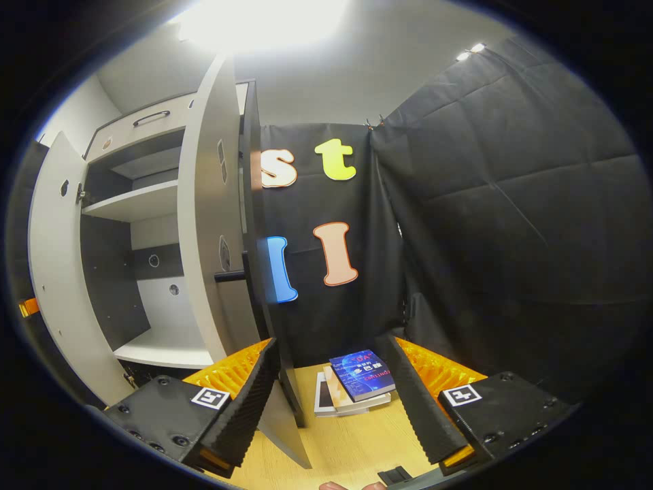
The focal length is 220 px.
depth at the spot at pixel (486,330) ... 54.4 cm
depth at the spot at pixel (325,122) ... 106.5 cm
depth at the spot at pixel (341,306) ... 98.0 cm
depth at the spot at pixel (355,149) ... 107.7 cm
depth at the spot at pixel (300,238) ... 94.7 cm
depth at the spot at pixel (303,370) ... 77.5 cm
